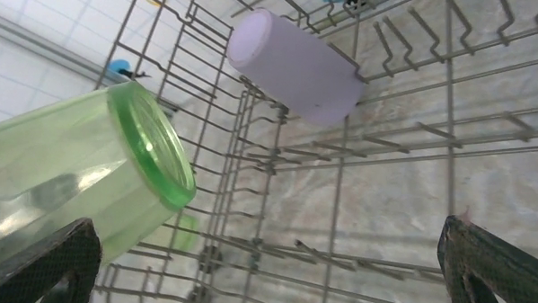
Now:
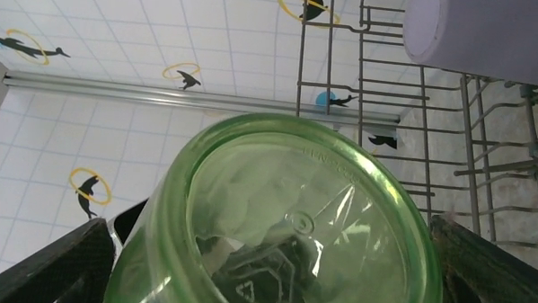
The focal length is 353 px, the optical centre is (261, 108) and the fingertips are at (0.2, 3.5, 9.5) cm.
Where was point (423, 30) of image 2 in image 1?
[246, 45]
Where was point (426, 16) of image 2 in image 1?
[251, 37]
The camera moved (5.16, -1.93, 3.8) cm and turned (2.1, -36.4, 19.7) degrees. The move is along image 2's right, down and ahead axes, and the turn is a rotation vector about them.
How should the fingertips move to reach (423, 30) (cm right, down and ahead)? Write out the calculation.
Match in image 1: (246, 45)
Lens distortion: small
Without the rotation = (246, 45) rotated by (-2.1, 36.4, -19.7) degrees = (468, 15)
Parallax in x = 468 - 423 = 45 px
Pixels from centre = 468 - 261 = 207 px
Depth = (focal length · move right - pixels from centre · move ahead) / parallax = (353 · 5.16 - 207 · 3.8) / 45 = (1821.48 - 786.6) / 45 = 1034.88 / 45 = 23.0 cm
Right of the camera = (x - centre x) · depth / focal length = (423 - 261) · 23.0 / 353 = 10.6 cm
Down from the camera = (y - centre y) · depth / focal length = (30 - 108) · 23.0 / 353 = -5.1 cm
Offset = (right, down, depth) - fingertips = (10.6, -5.1, 23.0) - (0.2, 3.5, 9.5) = (10.4, -8.6, 13.5) cm
Between the fingers? no
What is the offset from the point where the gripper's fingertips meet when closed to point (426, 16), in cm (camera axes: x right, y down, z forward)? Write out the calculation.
Match in image 1: (251, 37)
Lens distortion: small
Without the rotation = (251, 37) rotated by (-2.1, 36.4, -19.7) degrees = (471, 4)
Parallax in x = 471 - 426 = 45 px
Pixels from centre = 471 - 261 = 210 px
Depth = (focal length · move right - pixels from centre · move ahead) / parallax = (353 · 5.16 - 210 · 3.8) / 45 = (1821.48 - 798) / 45 = 1023.48 / 45 = 22.7 cm
Right of the camera = (x - centre x) · depth / focal length = (426 - 261) · 22.7 / 353 = 10.6 cm
Down from the camera = (y - centre y) · depth / focal length = (16 - 108) · 22.7 / 353 = -5.9 cm
Offset = (right, down, depth) - fingertips = (10.6, -5.9, 22.7) - (0.2, 3.5, 9.5) = (10.4, -9.4, 13.2) cm
Between the fingers? no
